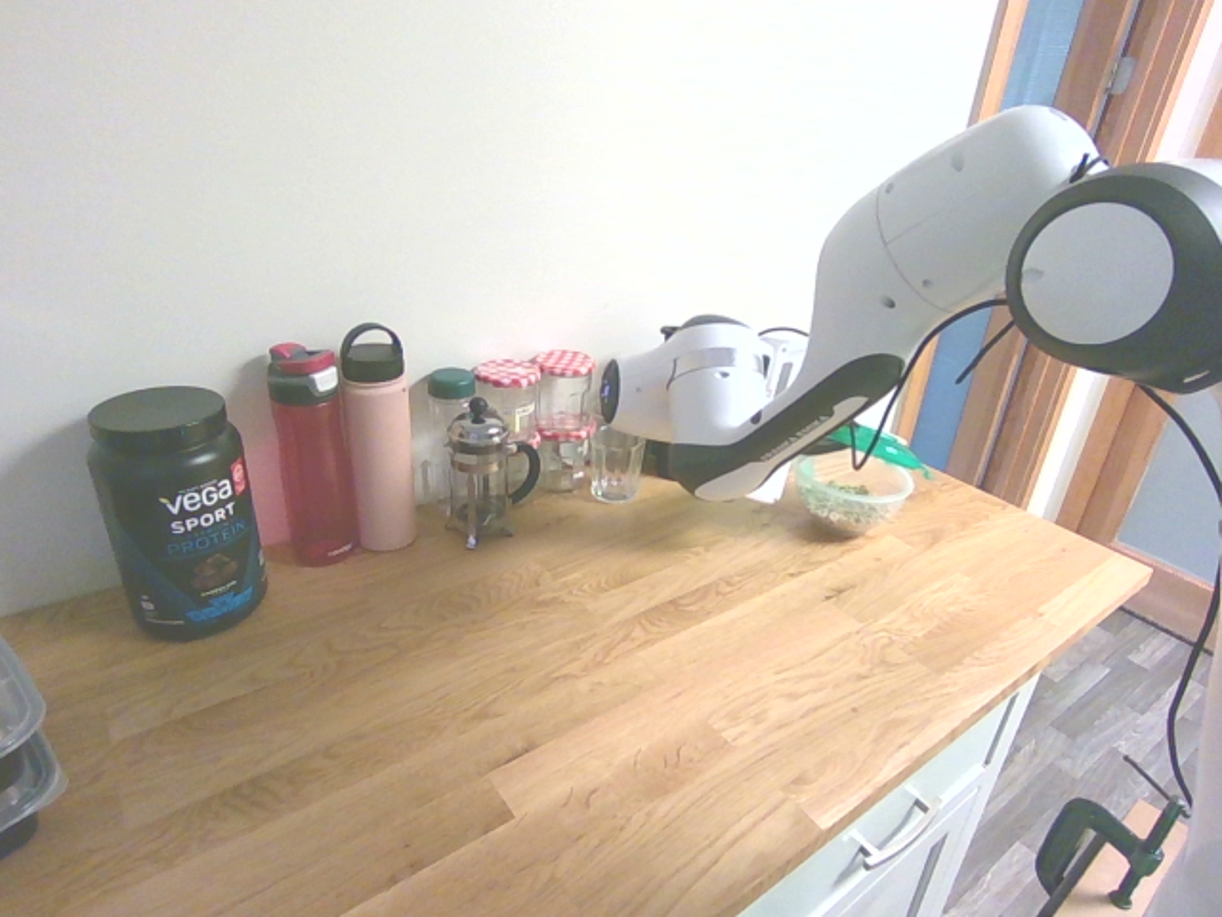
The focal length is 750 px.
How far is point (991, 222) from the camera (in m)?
0.448
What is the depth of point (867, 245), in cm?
51.1
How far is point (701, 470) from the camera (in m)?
0.685
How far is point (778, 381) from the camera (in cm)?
84.9
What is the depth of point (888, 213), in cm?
49.4
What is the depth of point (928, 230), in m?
0.473
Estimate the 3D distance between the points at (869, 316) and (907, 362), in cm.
5.8
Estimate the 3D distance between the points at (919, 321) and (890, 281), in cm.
4.1
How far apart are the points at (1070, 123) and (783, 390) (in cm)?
44.5
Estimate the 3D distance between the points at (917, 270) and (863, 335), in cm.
6.2
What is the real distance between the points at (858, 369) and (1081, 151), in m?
0.185
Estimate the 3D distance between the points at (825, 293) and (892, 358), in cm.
6.8
